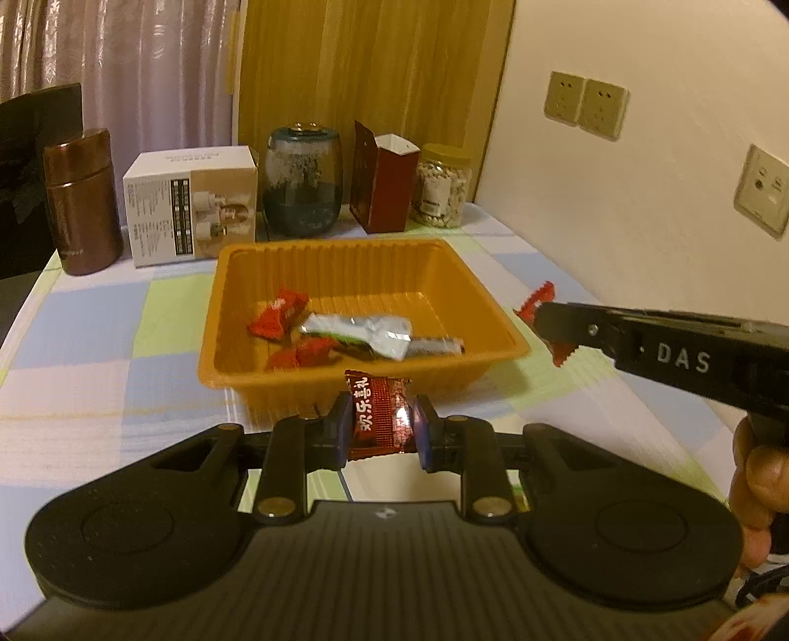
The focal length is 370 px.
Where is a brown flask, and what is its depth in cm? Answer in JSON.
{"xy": [83, 192], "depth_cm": 34.6}
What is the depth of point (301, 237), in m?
0.553
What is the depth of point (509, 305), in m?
0.482
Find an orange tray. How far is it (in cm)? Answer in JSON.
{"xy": [423, 281], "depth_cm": 46.4}
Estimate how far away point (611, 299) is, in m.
0.516
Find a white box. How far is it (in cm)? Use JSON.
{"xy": [190, 201], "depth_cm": 41.5}
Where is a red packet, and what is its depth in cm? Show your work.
Pixel: (280, 314)
Edge pixels: (268, 305), (292, 325)
Span in the image = √((292 - 268)² + (325 - 305)²) = 31 px
Actual span ≈ 3.2 cm
Depth = focal length × actual span / span in the image = 370 × 3.2 / 31 = 38.2 cm
